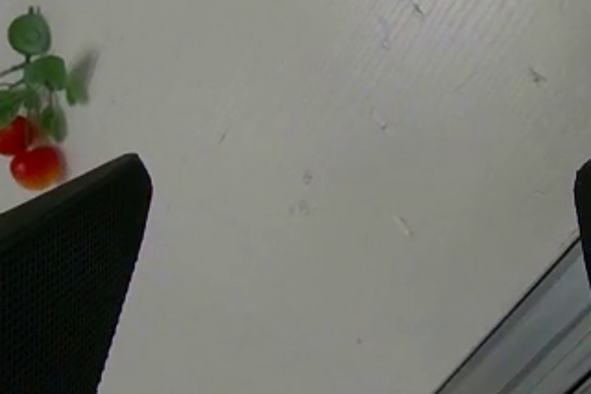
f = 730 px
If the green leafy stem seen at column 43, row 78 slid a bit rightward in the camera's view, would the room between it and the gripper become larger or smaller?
Smaller

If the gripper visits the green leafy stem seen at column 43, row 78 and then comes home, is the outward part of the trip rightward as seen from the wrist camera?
No

